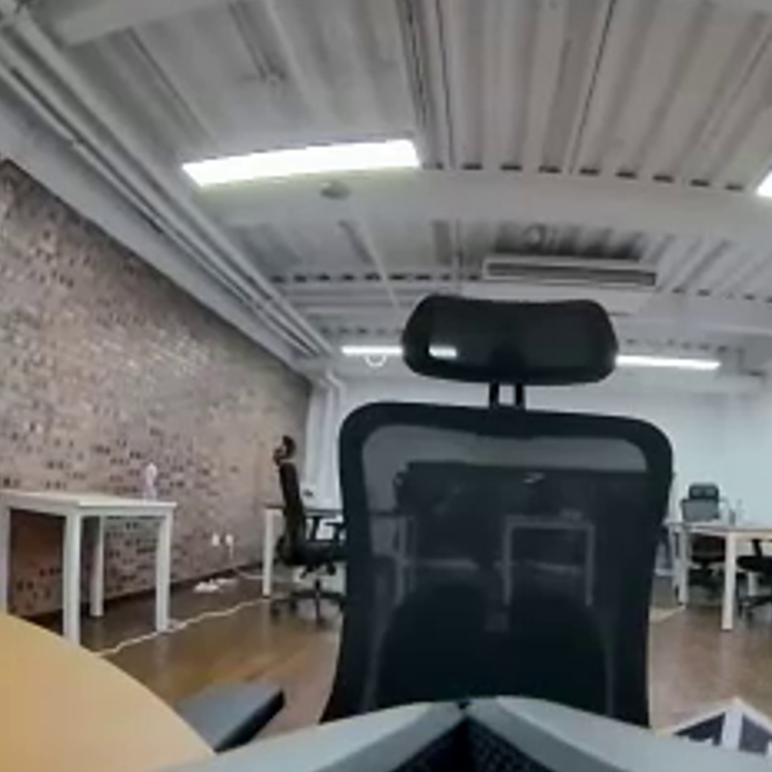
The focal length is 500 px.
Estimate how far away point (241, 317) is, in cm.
420.5
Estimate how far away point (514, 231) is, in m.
3.79
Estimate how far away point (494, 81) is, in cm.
227.4
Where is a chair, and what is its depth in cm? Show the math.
Location: (510, 520)
Opposite edges: (343, 503), (659, 522)
Size in pixels = sqrt((659 - 343)**2 + (522 - 503)**2) = 317 px
Real size ~ 47.3 cm
Depth = focal length * real size / size in pixels = 500 * 47.3 / 317 = 74.6 cm
